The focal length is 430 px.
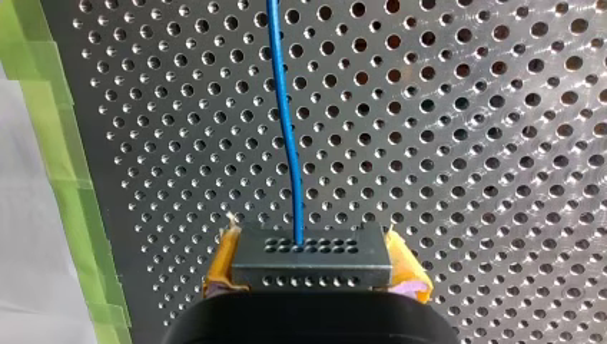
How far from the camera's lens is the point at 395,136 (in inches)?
11.37

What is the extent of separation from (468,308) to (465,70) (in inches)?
7.03

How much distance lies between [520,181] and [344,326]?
0.24 meters

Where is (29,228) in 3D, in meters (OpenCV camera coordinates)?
(-0.249, 0.040, 0.391)

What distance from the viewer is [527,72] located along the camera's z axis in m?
0.25

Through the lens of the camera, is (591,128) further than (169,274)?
No

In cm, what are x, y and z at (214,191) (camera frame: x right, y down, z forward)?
(-7.1, 0.6, 33.4)

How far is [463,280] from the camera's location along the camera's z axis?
12.60 inches

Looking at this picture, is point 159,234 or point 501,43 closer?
point 501,43

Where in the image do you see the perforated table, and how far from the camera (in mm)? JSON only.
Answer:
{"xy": [464, 144], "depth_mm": 278}

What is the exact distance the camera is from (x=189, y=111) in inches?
12.03

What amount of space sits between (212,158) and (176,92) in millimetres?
53

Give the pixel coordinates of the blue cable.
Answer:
(287, 129)

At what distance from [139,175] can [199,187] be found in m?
0.05

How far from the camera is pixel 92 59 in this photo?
0.997 feet

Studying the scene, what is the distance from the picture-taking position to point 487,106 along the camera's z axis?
0.27m

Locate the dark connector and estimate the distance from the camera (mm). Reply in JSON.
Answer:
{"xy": [311, 252], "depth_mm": 110}

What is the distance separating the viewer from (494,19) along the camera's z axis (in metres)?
0.24

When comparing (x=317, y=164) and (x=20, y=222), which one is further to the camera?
(x=20, y=222)

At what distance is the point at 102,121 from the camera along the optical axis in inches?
12.73
